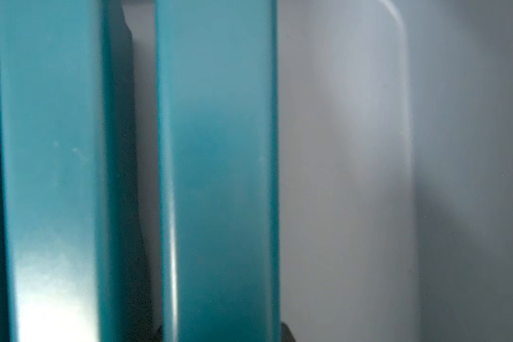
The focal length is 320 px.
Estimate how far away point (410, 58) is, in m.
0.100
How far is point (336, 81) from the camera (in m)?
0.102
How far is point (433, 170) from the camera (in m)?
0.095
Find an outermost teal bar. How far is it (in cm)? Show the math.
Pixel: (216, 131)
Opposite edges: (161, 213), (277, 212)
Size in the image = √((277 − 161)² + (213 − 212)²) = 116 px
True size ≈ 2.6 cm
Depth = focal length × true size ÷ size in the image = 320 × 2.6 ÷ 116 = 7.2 cm
